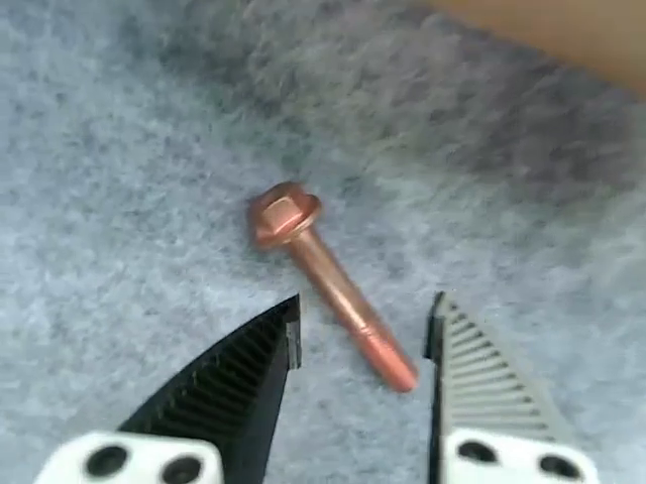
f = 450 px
Of pixel (612, 388) and pixel (320, 174), the more distant from the viewpoint is pixel (612, 388).
The copper bolt seen at (324, 278) appears at a camera distance of 0.121 m.
The camera depth at pixel (464, 347) is 0.101 m.
The distance from the camera to pixel (626, 379) is 0.147 m.
distance from the copper bolt seen at (324, 278) to pixel (626, 379) is roughly 0.107 m
From where the picture was taken, pixel (102, 376) is about 0.127 m away.
